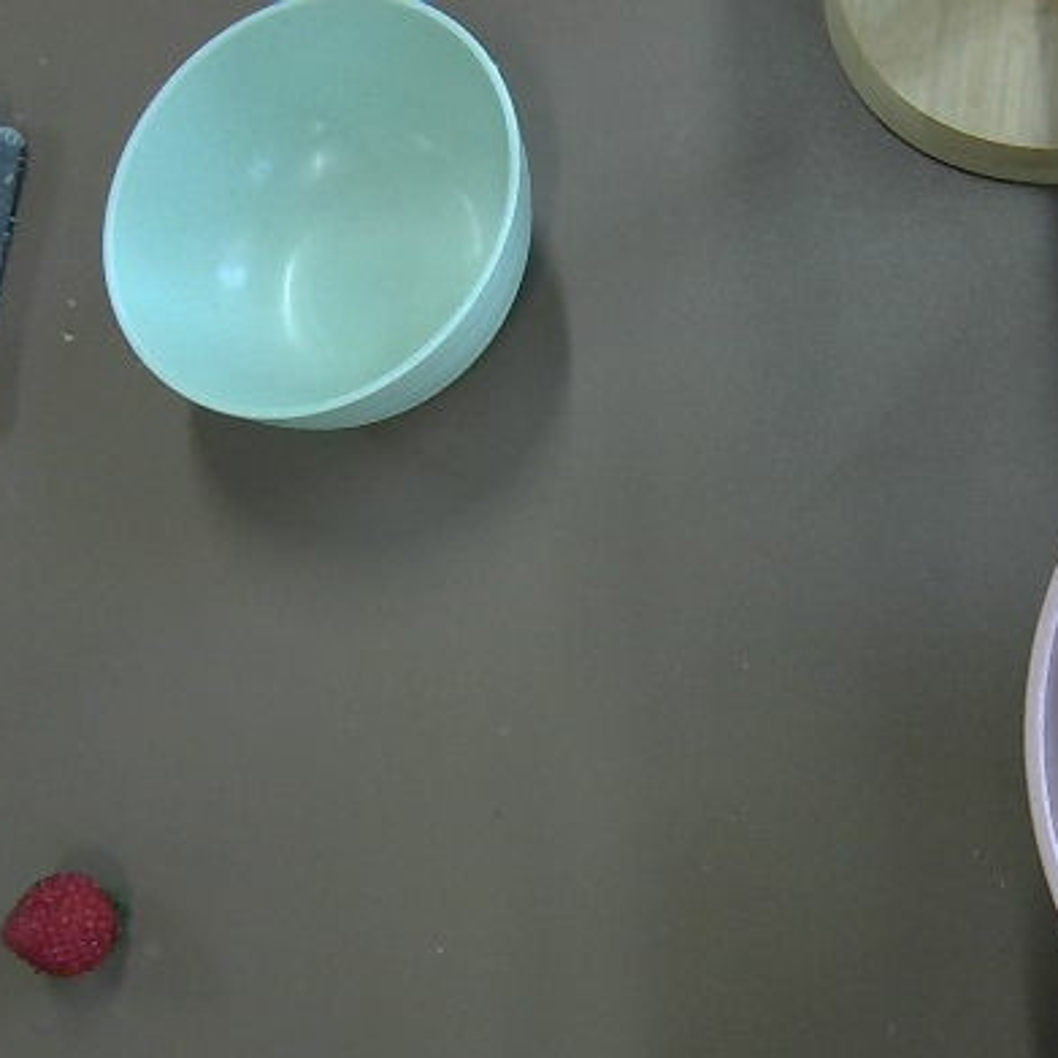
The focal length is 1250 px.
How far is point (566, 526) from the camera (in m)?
0.39
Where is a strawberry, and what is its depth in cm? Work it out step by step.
Position in the image: (63, 926)
Endpoints: (29, 890), (99, 961)
Size in the image = sqrt((99 - 29)**2 + (961 - 890)**2) = 100 px
Real size ~ 3.0 cm
Distance from the camera = focal length * real size / size in the image = 1250 * 3.0 / 100 = 37.5 cm
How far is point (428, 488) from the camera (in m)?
0.40
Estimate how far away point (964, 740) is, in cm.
34.7
